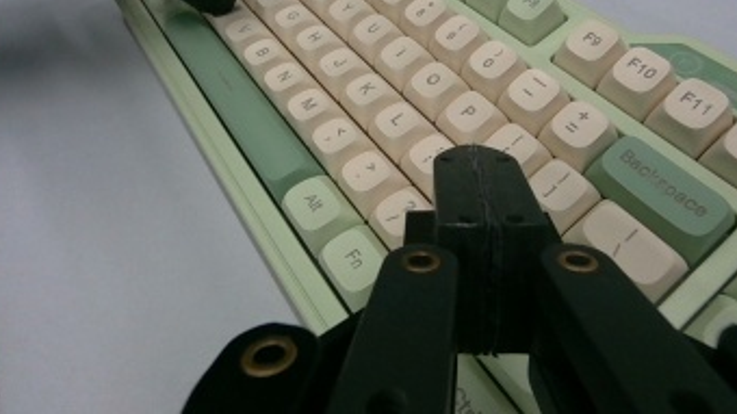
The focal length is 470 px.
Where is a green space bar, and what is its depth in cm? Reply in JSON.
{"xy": [282, 161], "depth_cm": 15.3}
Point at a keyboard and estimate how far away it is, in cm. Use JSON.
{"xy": [395, 50], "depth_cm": 17.1}
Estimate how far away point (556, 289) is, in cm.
6.2
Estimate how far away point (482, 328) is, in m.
0.076
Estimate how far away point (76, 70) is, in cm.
23.8
